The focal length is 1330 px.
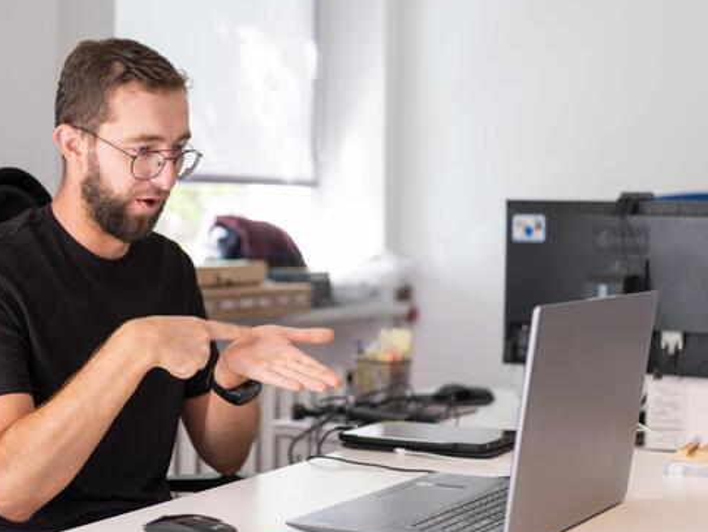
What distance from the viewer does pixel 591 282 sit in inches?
109

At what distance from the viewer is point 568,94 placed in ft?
15.8

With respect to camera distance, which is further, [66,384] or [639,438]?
[639,438]

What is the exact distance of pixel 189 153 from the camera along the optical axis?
7.22 feet

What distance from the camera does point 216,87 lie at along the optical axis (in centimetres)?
442

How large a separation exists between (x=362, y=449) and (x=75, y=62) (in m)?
0.82

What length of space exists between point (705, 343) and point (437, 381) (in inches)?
98.6

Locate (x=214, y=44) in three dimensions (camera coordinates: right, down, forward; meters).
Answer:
(-0.46, -0.74, 4.42)

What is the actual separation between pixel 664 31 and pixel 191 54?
5.39 feet

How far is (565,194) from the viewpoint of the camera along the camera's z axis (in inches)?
190

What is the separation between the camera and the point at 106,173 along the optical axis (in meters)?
2.13

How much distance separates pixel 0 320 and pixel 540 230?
1236 millimetres

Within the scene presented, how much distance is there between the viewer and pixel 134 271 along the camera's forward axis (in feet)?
7.42

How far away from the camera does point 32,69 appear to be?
291 cm

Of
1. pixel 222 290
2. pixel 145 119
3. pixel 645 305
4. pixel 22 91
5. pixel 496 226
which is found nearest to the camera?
pixel 645 305

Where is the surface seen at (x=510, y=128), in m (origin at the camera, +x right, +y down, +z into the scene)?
(0.57, -0.51, 4.91)

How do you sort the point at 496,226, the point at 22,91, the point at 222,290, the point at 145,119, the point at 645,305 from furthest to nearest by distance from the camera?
the point at 496,226 → the point at 222,290 → the point at 22,91 → the point at 145,119 → the point at 645,305

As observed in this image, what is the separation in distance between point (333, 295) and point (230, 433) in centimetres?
229

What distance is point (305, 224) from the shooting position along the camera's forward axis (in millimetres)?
5071

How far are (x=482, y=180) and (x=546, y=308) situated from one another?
354cm

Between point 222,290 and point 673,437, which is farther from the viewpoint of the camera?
point 222,290

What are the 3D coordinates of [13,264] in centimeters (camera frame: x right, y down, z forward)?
(-53, 0, 208)

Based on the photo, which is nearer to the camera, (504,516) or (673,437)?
(504,516)
